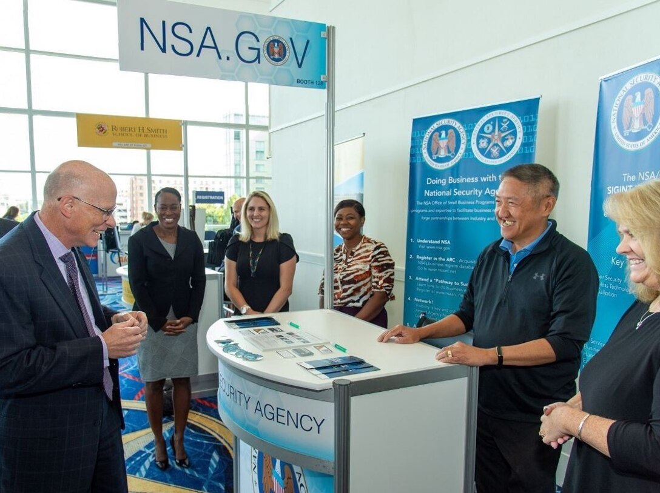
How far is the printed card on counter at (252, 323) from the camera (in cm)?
219.3
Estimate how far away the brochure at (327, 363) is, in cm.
159.1
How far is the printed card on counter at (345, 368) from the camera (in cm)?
152.9
